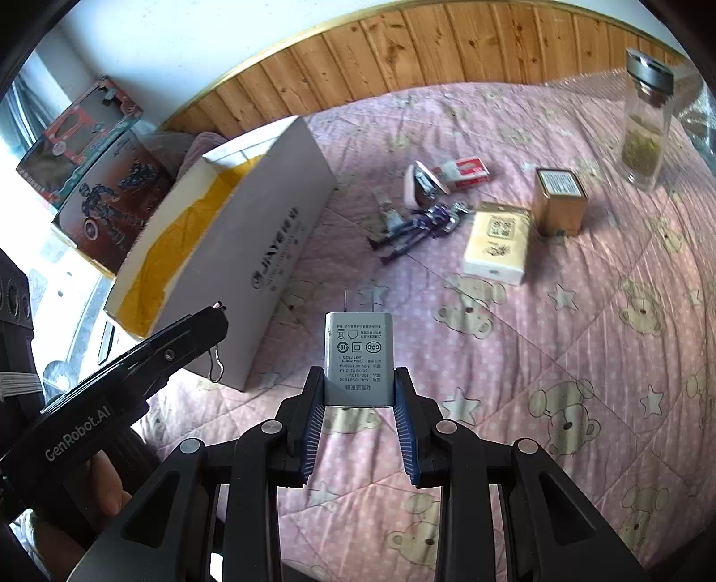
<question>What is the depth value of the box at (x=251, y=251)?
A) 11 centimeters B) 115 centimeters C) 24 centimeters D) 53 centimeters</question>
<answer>C)</answer>
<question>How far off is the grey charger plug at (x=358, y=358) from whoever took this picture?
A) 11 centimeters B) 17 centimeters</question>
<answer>A)</answer>
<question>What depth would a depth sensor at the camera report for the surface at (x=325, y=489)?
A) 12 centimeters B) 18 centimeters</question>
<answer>B)</answer>
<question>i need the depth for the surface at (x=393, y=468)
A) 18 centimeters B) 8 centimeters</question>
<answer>A)</answer>
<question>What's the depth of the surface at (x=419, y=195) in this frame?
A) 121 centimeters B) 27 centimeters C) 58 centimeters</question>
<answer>B)</answer>
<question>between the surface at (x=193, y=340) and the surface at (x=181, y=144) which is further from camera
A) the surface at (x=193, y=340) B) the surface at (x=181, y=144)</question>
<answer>B)</answer>
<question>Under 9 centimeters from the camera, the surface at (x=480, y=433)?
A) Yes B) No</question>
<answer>B)</answer>
